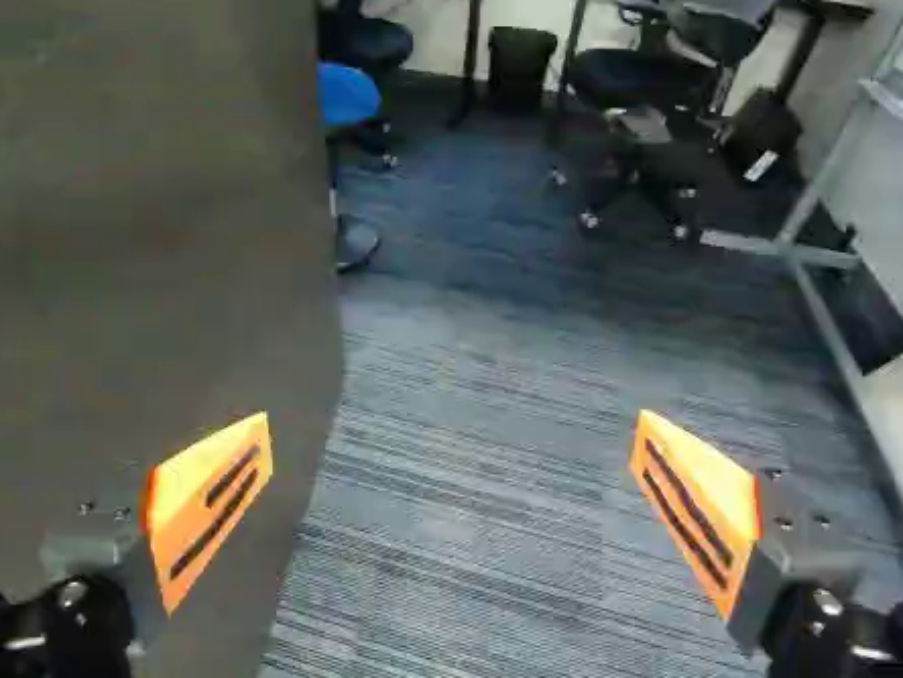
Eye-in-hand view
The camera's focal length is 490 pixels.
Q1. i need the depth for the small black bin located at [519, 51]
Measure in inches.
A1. 103.0 inches

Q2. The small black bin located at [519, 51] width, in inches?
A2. 11.9 inches

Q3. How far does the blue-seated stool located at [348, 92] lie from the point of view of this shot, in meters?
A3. 1.286 meters

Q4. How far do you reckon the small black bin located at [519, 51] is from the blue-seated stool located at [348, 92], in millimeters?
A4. 1705 millimeters

